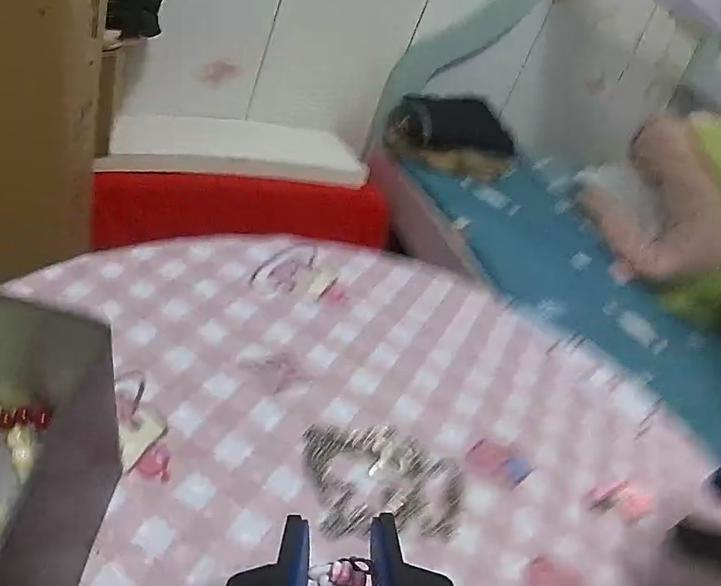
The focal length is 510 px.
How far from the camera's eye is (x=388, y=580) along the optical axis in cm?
8.4

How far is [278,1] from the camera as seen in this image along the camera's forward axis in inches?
48.79

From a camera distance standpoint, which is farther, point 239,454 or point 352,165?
point 352,165

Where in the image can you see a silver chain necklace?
(380, 479)

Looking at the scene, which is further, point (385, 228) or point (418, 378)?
point (385, 228)

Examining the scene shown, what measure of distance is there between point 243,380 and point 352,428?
0.053 m

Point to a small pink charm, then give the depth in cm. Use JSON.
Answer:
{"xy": [338, 585], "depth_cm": 11.7}

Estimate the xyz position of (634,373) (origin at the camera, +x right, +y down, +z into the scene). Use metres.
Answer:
(0.545, 0.135, 0.911)

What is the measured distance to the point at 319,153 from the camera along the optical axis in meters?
1.337

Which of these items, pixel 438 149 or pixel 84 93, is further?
pixel 438 149

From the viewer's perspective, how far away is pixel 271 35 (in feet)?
4.259

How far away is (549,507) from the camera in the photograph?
21.4 centimetres

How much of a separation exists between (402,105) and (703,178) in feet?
2.893

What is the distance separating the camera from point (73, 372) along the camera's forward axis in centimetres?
14.8

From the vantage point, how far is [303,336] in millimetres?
258

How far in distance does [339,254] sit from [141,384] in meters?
0.162

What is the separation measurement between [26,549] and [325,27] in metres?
1.484

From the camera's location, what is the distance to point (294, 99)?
144.2 cm

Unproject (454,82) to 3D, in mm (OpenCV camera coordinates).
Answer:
(292, -677, 1525)
